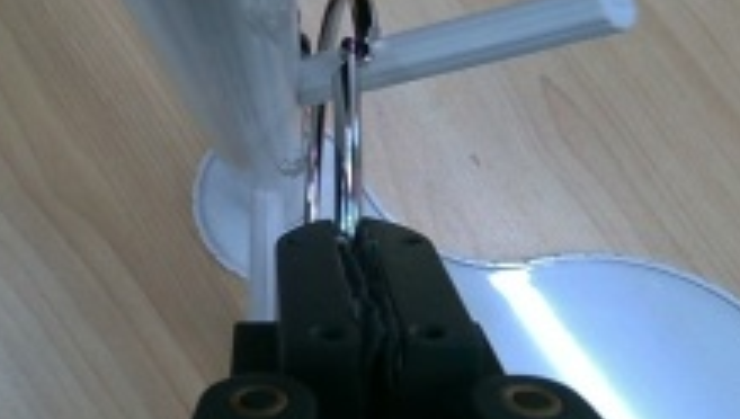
Question: Estimate how far from the lens the point at [636, 258] is. Measure in mm.
Answer: 254

Question: Along the viewing direction, how far away is the point at [728, 5]? Measure in mm.
Answer: 279

Question: How far away from the viewer does the point at [69, 163] sit? Measure in mm.
Answer: 258

Question: How far into the scene is the point at [187, 133], counting from the camera? Measure in mm.
Answer: 262

Question: quick q: the point at [660, 8] under 100 millimetres from the cam? True or false?
Answer: False.

Question: In this picture, how far from the camera is the point at [207, 282]? Measure in mm.
Answer: 255

Question: Tell me the distance between the point at [660, 8] and the point at [207, 282]. Measure in mm.
Answer: 189

